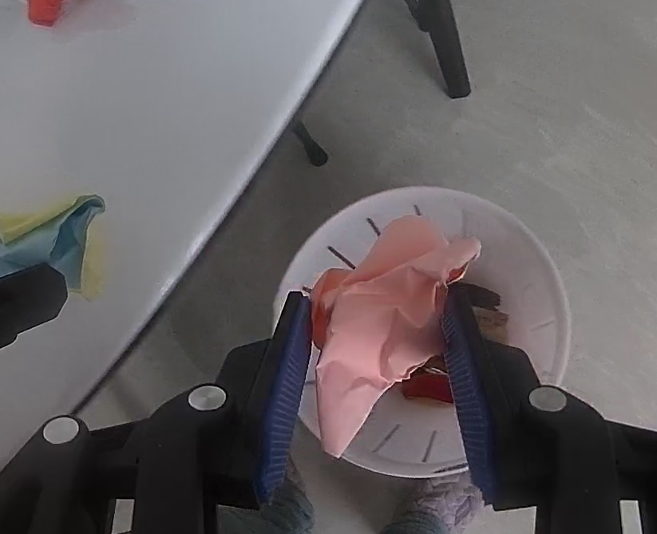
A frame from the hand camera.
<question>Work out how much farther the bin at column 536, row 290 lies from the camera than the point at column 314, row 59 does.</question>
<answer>19.4 cm</answer>
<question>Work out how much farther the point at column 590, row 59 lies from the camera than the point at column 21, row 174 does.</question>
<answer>63.4 cm</answer>
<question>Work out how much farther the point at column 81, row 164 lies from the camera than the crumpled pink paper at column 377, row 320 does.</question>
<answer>13.9 cm</answer>
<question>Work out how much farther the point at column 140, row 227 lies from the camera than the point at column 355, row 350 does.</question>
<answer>11.4 cm</answer>
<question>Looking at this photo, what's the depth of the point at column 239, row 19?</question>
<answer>24.0 cm</answer>
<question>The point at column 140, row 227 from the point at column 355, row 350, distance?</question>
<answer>15.4 cm</answer>
